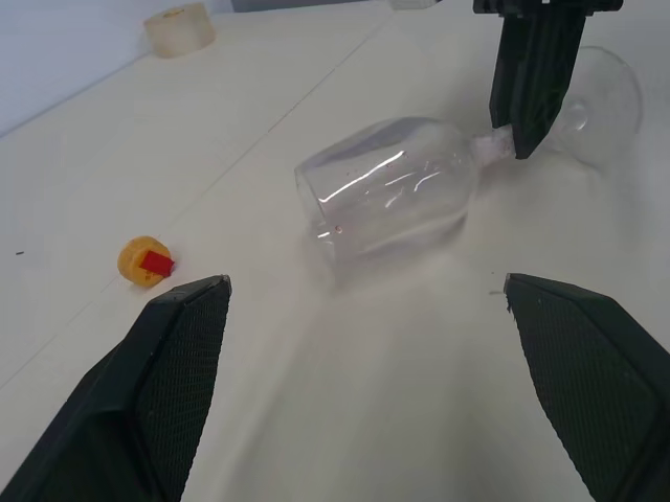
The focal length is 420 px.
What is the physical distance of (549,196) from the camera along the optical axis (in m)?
0.239

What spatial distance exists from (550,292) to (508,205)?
171 mm

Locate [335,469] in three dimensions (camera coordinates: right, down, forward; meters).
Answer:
(0.001, 0.085, 0.160)

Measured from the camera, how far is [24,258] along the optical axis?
1.029ft

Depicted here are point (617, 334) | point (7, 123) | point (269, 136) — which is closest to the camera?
point (617, 334)

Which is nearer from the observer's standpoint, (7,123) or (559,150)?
(559,150)

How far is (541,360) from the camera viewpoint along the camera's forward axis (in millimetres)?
85

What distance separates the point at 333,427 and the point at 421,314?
2.71 inches

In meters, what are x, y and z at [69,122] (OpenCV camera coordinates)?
(-0.341, -0.170, 0.526)

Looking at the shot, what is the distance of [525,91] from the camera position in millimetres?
198

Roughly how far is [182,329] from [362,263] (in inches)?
6.64

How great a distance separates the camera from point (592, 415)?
2.69 inches

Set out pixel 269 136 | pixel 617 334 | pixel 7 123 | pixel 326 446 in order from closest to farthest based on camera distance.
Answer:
pixel 617 334, pixel 326 446, pixel 269 136, pixel 7 123

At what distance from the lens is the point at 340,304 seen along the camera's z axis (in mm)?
219

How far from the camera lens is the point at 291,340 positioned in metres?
0.209

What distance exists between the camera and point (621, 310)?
72 millimetres

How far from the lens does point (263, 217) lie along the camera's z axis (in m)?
0.288

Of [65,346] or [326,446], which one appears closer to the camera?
[326,446]

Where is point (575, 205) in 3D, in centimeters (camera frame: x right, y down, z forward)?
(13.9, -2.7, 23.0)

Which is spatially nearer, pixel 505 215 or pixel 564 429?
pixel 564 429

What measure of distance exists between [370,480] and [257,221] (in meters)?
0.184

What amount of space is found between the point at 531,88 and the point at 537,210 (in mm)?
71

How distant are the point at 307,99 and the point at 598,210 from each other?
28.1cm
